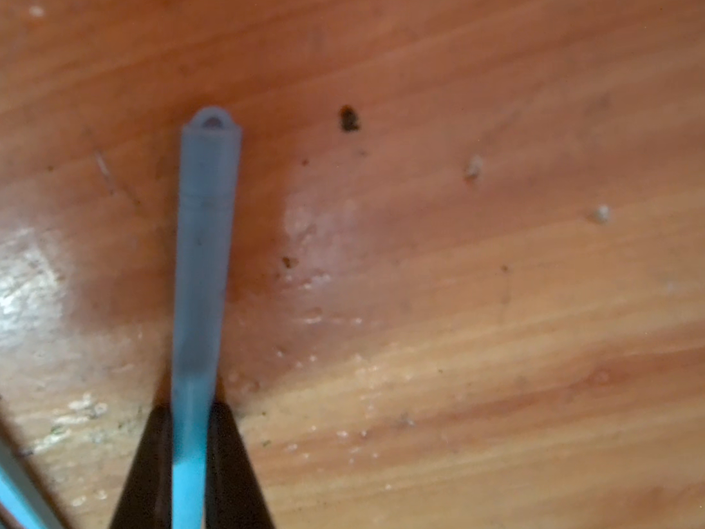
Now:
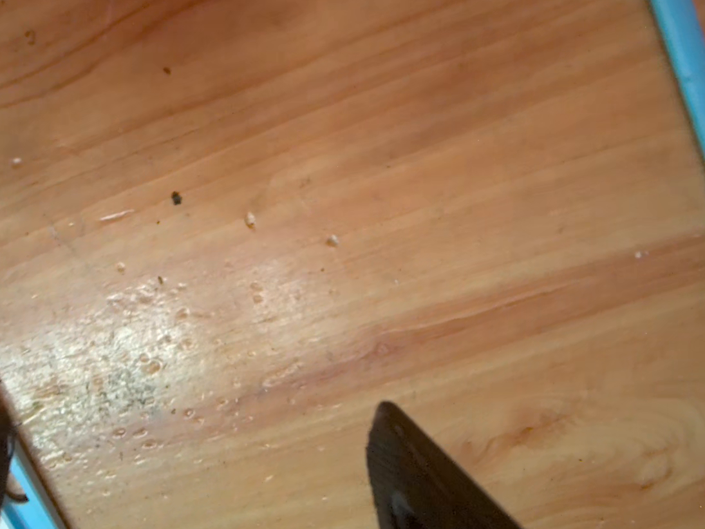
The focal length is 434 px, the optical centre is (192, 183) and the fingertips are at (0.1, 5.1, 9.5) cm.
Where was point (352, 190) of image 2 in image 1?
[672, 127]
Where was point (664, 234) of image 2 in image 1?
out of view
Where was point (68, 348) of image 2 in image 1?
[118, 358]
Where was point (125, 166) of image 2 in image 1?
[264, 43]
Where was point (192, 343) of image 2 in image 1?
[316, 358]
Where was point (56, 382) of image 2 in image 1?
[90, 400]
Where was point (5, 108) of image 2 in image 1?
out of view
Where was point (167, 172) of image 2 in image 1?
[344, 63]
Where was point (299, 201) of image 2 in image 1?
[570, 140]
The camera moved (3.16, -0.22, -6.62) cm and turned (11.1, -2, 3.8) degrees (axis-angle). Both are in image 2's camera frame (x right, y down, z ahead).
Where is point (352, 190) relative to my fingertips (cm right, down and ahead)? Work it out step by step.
Match in image 1: (672, 127)
Lens distortion: small
Corrected for the turn = (672, 127) rotated by (-11.1, 2, -3.8) degrees = (698, 178)
Disparity in x = 698 − 352 = 346 px
Pixels from centre = 698 − 192 = 506 px
Depth = (focal length × move right − pixels from centre × move ahead) ÷ disparity = (434 × 3.16 − 506 × (-6.62)) ÷ 346 = (1371.44 − (-3349.72)) ÷ 346 = 4721.16 ÷ 346 = 13.6 cm
Right of the camera = (x − centre x) × depth ÷ focal length = (352 − 192) × 13.6 ÷ 434 = 5.0 cm
Down from the camera = (y − centre y) × depth ÷ focal length = (190 − 183) × 13.6 ÷ 434 = 0.2 cm
Offset = (right, down, depth) − fingertips = (5.0, 0.2, 13.6) − (0.1, 5.1, 9.5) = (4.9, -4.9, 4.1) cm
Between the fingers? no
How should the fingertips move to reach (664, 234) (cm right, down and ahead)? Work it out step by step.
Match in image 1: out of view, so can't triangulate
Estimated depth ≈ 14.4 cm
Right of the camera = (x − centre x) × depth ÷ focal length = (664 − 192) × 14.4 ÷ 434 = 15.7 cm
Down from the camera = (y − centre y) × depth ÷ focal length = (234 − 183) × 14.4 ÷ 434 = 1.7 cm
Offset = (right, down, depth) − fingertips = (15.7, 1.7, 14.4) − (0.1, 5.1, 9.5) = (15.6, -3.4, 4.9) cm
Between the fingers? no
